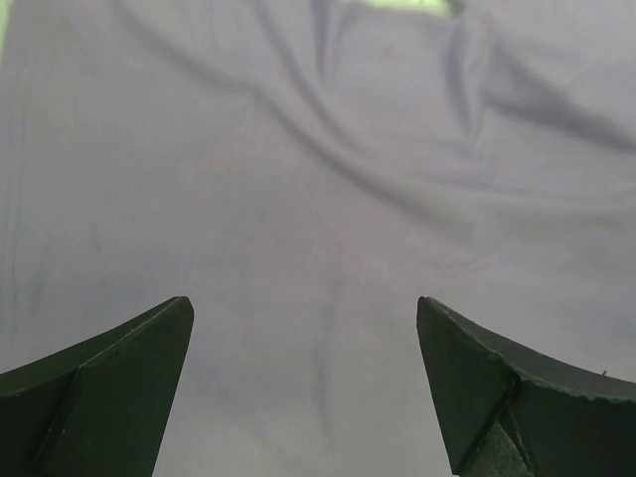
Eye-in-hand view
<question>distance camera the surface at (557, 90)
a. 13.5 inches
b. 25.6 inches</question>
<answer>a. 13.5 inches</answer>
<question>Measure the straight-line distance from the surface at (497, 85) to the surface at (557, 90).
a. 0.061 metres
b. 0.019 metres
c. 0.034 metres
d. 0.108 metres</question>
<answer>a. 0.061 metres</answer>
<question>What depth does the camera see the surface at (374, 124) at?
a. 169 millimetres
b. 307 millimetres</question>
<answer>b. 307 millimetres</answer>
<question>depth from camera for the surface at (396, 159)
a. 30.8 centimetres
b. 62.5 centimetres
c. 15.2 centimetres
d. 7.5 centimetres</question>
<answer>a. 30.8 centimetres</answer>
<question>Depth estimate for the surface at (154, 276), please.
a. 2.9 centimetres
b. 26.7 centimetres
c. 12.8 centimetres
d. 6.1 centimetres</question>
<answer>b. 26.7 centimetres</answer>
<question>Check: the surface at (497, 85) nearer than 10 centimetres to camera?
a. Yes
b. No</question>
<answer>b. No</answer>
